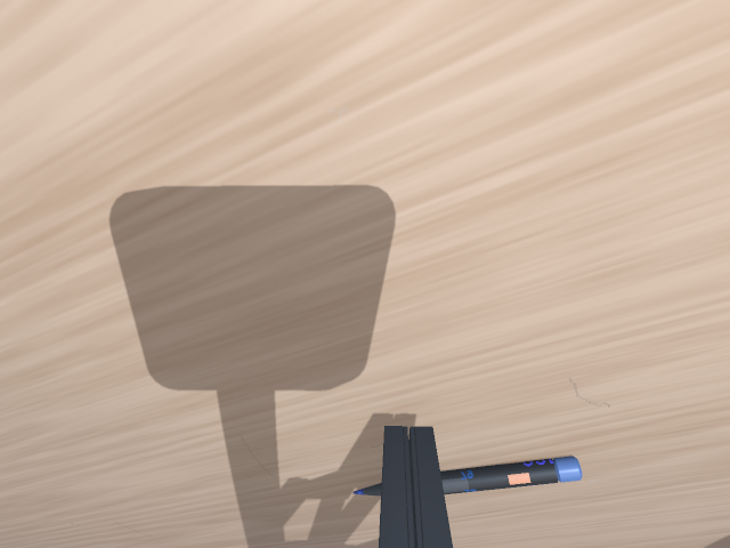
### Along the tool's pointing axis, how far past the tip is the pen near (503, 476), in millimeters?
About 8 millimeters.

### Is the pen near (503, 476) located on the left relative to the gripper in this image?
no

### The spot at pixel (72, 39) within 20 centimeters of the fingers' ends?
yes

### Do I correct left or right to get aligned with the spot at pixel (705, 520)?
For the spot at pixel (705, 520), it's right.

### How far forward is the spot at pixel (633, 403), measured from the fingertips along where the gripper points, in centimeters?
Looks like 1.3 centimeters.

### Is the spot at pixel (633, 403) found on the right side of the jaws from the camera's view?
yes

